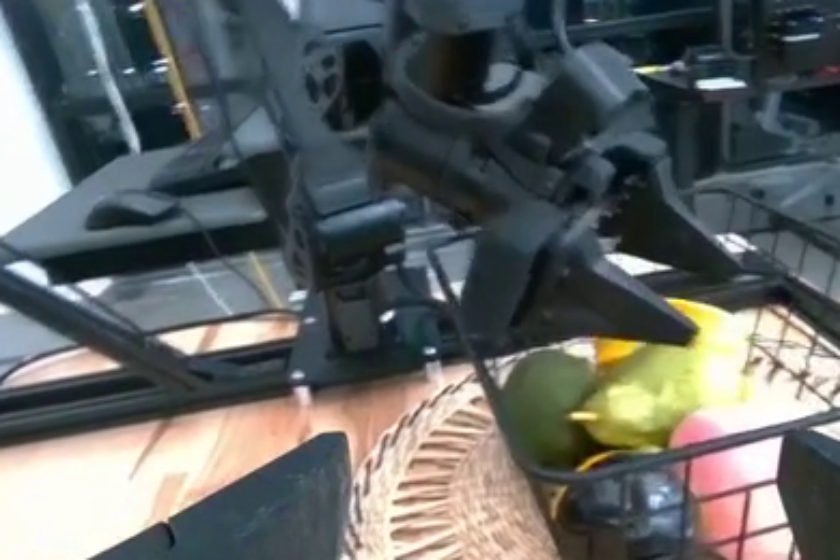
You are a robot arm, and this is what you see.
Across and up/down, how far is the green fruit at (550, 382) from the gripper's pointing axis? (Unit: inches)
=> right 0.5 in / down 4.4 in
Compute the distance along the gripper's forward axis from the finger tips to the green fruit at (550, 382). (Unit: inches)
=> 10.8 in
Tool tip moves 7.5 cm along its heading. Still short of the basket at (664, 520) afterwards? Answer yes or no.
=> yes
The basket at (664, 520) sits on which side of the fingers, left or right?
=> right
